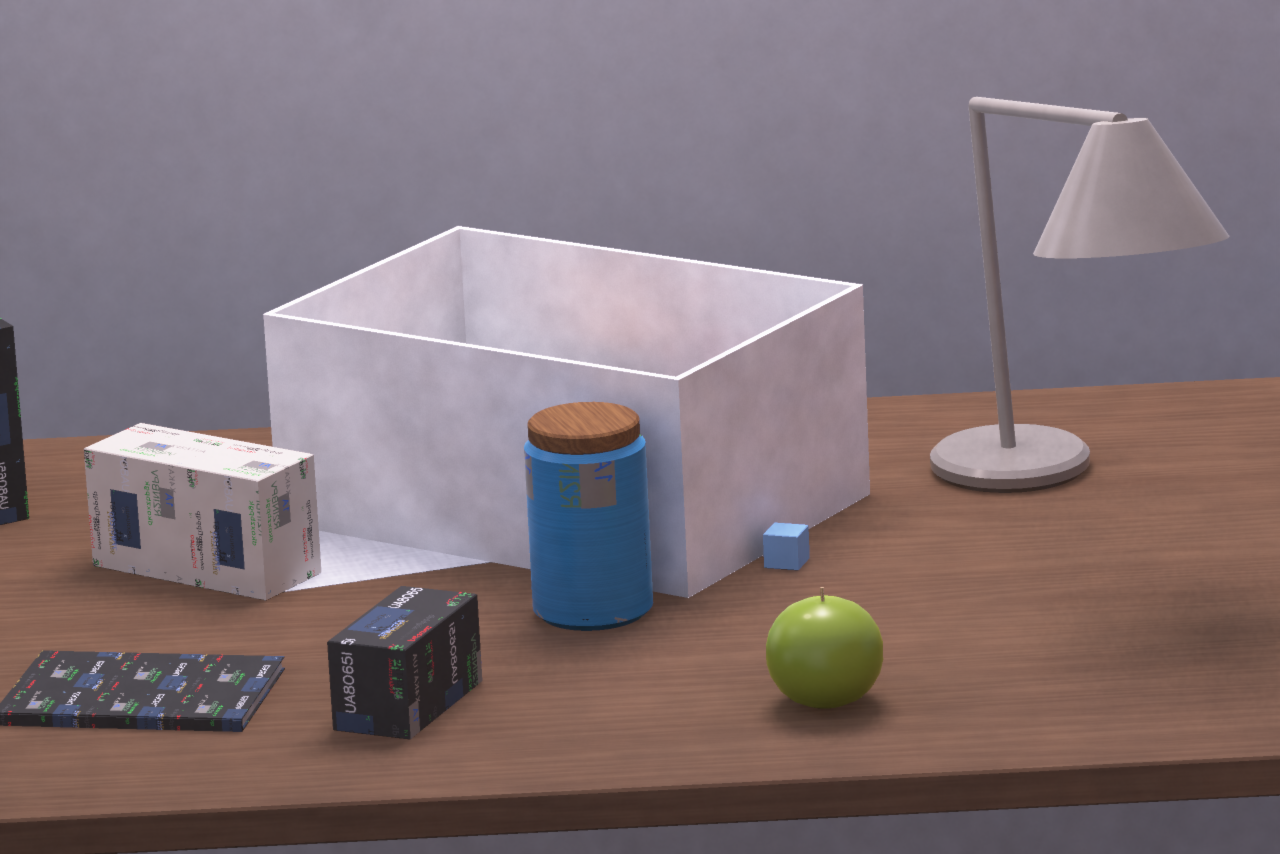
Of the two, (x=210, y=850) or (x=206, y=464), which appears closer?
(x=206, y=464)

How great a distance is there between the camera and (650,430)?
4265mm

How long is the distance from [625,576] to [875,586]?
199 mm

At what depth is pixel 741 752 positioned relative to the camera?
3993 millimetres

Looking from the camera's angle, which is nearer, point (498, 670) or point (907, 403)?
point (498, 670)

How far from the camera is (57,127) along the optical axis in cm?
489.4

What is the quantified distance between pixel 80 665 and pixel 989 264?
0.809 metres

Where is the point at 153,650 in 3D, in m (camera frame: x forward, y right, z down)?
(4.239, -0.356, 0.164)

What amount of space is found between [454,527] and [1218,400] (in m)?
0.676

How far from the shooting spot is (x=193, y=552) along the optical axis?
4354 mm

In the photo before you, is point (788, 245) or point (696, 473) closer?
point (696, 473)

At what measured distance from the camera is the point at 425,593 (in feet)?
13.549

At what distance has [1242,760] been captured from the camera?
12.930 feet

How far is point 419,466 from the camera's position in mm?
4398

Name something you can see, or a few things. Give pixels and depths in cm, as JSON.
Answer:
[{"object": "box", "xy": [203, 511], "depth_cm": 433.7}]

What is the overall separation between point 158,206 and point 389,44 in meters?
0.243

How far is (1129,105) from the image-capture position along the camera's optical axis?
490.6cm

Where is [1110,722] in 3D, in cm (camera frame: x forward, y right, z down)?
(401.5, 32.6, 20.5)
